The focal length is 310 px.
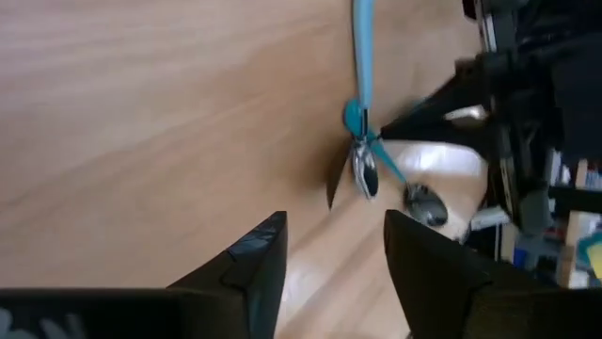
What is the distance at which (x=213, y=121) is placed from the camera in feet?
0.46

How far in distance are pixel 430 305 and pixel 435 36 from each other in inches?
12.28

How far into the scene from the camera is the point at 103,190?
110 mm

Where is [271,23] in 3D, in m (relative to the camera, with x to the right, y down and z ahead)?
(-0.016, -0.077, 0.156)

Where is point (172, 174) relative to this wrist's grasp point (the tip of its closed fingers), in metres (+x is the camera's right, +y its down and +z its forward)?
(-0.065, -0.018, 0.019)

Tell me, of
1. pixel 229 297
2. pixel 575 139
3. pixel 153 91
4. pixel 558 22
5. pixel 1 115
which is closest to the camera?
pixel 229 297

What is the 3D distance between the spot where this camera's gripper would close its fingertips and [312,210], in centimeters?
9.2

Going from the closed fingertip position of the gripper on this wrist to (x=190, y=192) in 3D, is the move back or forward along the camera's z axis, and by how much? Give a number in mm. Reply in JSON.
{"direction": "forward", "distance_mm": 26}

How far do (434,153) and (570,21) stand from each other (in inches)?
7.11

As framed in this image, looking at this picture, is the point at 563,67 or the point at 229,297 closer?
the point at 229,297

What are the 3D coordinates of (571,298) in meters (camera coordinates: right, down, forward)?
(0.033, 0.016, 0.038)

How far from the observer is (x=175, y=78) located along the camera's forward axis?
124mm

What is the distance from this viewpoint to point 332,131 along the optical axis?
20.5 centimetres

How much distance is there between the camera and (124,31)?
4.26 inches

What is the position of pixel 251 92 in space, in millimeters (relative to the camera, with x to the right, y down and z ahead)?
(-26, -40, 153)

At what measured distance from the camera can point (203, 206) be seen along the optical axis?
0.463 ft

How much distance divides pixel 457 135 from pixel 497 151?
0.086 feet

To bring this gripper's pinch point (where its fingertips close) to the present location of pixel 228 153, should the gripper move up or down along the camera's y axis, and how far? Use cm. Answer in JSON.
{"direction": "up", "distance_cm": 2.8}

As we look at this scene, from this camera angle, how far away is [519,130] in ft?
0.63

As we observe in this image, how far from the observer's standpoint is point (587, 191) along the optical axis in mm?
505

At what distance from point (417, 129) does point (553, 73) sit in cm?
8.1

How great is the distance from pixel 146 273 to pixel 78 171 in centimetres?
4.9

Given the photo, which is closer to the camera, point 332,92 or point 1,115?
point 1,115

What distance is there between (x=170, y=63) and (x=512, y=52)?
0.19 metres

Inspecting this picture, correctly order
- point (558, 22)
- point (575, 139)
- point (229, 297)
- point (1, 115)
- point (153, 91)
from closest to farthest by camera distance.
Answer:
point (229, 297) → point (1, 115) → point (153, 91) → point (575, 139) → point (558, 22)

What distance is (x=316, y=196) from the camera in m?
0.20
